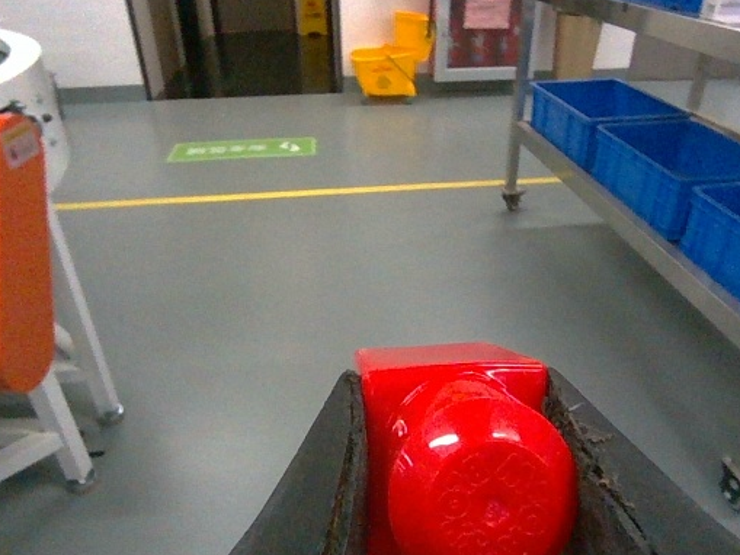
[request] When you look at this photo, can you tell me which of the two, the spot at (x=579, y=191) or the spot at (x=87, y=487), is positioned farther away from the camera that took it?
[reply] The spot at (x=579, y=191)
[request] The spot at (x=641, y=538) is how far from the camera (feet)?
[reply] 0.2 feet
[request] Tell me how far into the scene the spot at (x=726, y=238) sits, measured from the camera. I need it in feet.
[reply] 4.0 feet
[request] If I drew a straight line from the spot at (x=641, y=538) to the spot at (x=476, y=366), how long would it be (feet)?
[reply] 0.1 feet
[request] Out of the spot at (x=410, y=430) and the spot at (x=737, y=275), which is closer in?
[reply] The spot at (x=410, y=430)
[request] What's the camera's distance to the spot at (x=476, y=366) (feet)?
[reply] 0.3 feet
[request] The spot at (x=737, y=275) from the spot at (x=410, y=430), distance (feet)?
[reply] 4.5 feet
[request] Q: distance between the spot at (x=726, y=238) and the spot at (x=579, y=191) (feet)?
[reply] 2.0 feet
